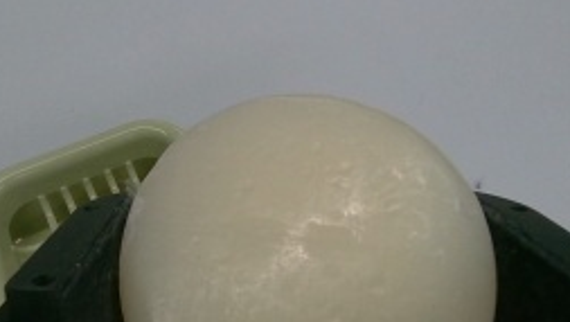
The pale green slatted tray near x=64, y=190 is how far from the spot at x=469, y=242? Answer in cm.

Approx. 15.1 centimeters.

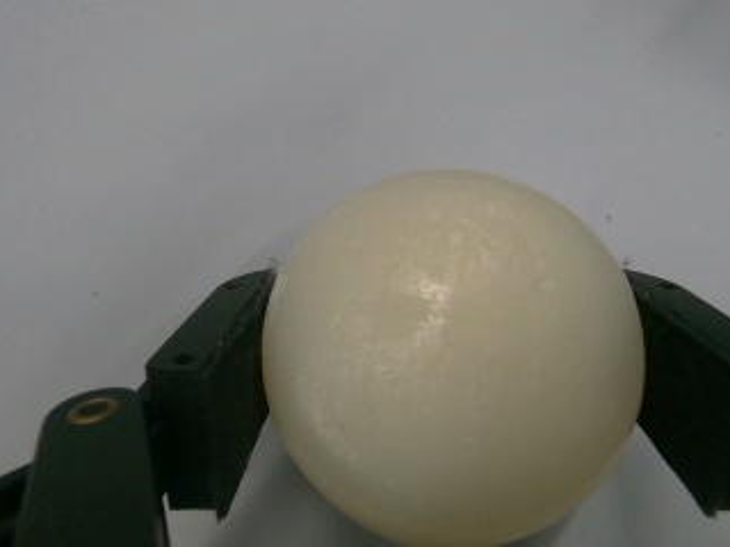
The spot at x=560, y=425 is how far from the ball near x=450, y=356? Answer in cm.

Approx. 1.8 centimeters.

